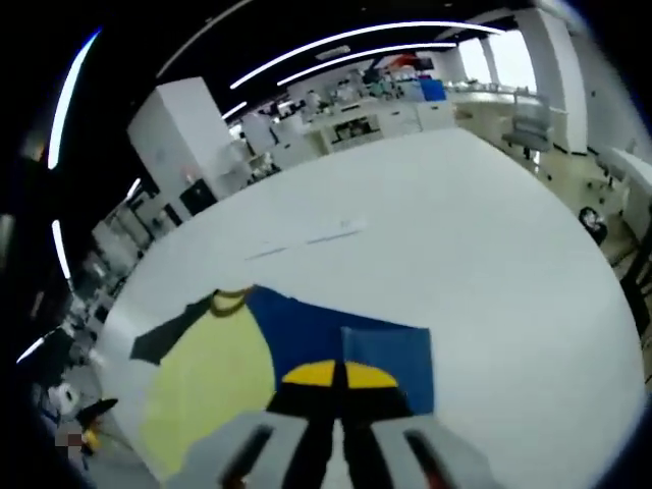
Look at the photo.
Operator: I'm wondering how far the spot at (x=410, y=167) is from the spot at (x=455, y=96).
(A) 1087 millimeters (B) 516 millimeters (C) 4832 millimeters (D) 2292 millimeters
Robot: D
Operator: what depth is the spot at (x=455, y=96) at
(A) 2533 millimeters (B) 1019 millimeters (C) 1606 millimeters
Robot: C
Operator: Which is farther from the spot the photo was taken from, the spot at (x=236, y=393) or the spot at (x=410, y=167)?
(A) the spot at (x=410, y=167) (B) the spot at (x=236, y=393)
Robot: A
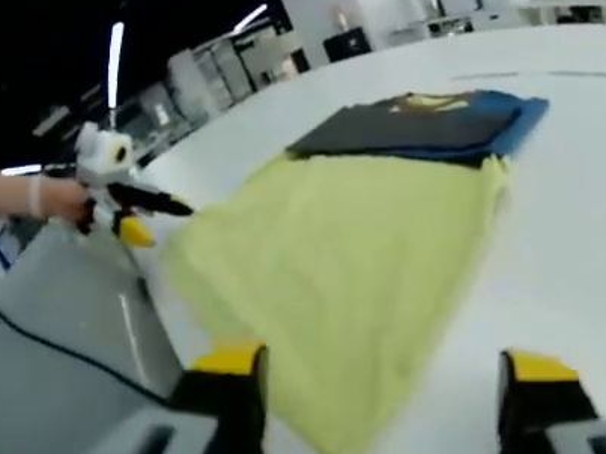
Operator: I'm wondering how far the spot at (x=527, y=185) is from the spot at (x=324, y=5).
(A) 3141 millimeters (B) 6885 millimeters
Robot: A
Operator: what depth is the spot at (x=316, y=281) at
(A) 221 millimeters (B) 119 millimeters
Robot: A
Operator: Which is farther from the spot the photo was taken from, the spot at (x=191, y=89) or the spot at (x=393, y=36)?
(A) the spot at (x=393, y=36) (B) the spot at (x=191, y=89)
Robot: B
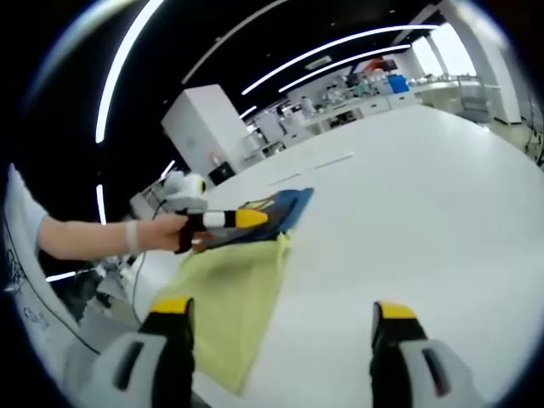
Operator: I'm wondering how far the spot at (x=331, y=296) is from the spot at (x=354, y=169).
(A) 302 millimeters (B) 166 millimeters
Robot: A
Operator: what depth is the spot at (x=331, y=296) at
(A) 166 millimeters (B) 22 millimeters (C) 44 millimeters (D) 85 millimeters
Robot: A
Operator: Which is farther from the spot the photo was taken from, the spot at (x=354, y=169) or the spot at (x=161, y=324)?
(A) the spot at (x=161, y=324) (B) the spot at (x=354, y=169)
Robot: B
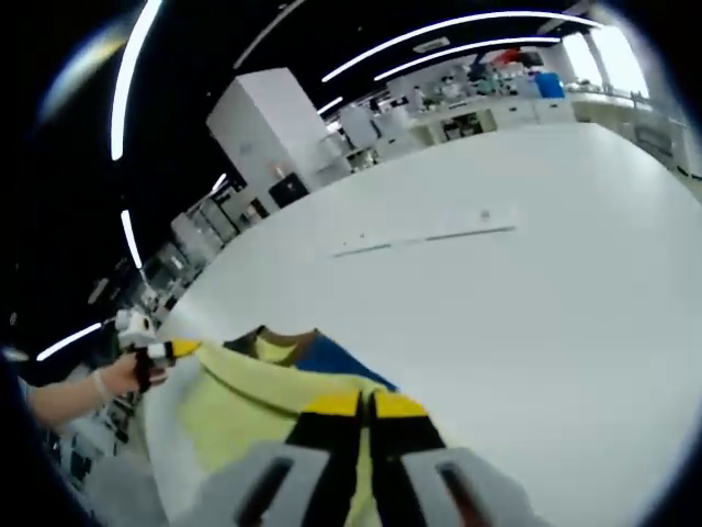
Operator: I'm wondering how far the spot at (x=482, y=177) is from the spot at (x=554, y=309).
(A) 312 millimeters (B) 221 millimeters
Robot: A
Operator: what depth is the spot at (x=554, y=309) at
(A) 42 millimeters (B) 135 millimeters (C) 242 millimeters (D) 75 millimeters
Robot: B
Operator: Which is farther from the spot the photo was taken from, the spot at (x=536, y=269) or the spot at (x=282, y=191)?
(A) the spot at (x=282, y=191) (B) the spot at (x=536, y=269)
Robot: A
